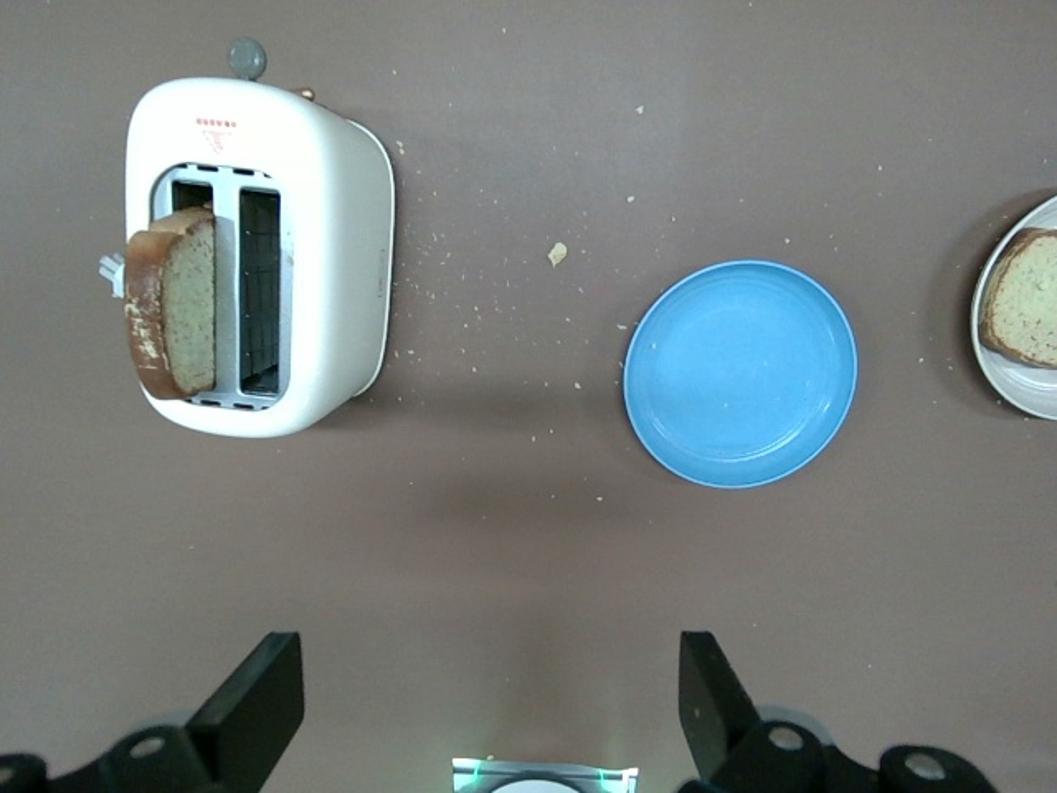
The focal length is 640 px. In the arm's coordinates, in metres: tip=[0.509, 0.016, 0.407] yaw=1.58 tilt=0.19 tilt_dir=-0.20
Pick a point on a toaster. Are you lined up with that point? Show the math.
Toaster: at (294, 180)
Going straight down, the gripper lands at: (539, 347)
Gap right in the picture ≈ -0.140 m
Gap up in the picture ≈ 0.133 m
Picture right, in the arm's axes = (cos(yaw), sin(yaw)) = (cos(1.58), sin(1.58)) = (-0.009, 1.000)
Picture up, in the arm's axes = (-sin(yaw), cos(yaw)) = (-1.000, -0.009)
Move = gap right × picture right + gap up × picture up = -0.140 × (-0.009, 1.000) + 0.133 × (-1.000, -0.009) = (-0.132, -0.141) m
New position = tip + move = (0.509, 0.016) + (-0.132, -0.141) = (0.377, -0.125) m
Distance to move = √((-0.132)² + (-0.141)²) = 0.193 m
Lined up (within 0.02 m)? 0.193 ≥ 0.02, so no
